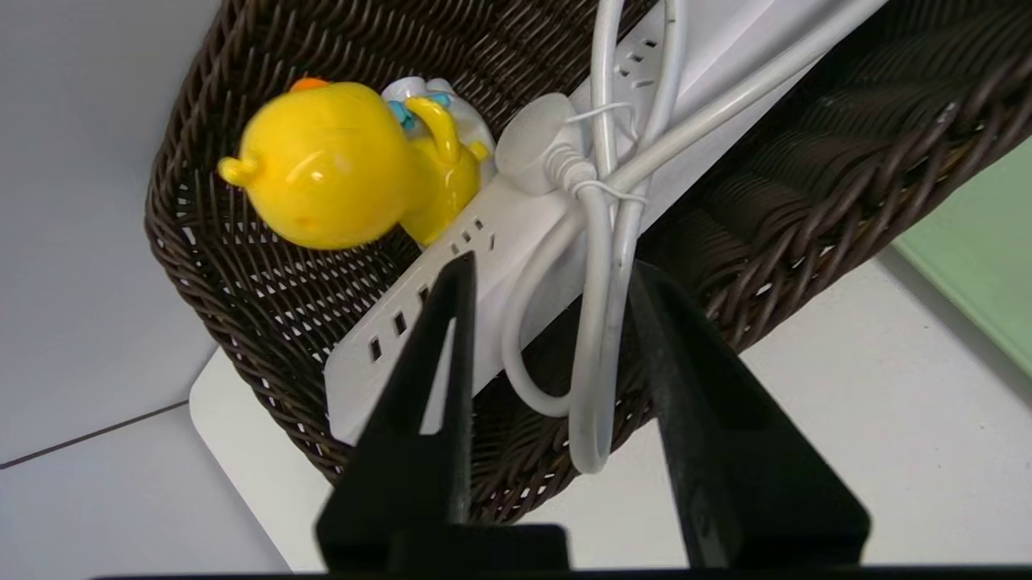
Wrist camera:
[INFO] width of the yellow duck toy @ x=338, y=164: 0.072 metres.
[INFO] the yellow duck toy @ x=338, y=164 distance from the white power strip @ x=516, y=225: 0.058 metres.
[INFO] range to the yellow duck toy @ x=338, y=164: 0.157 metres.
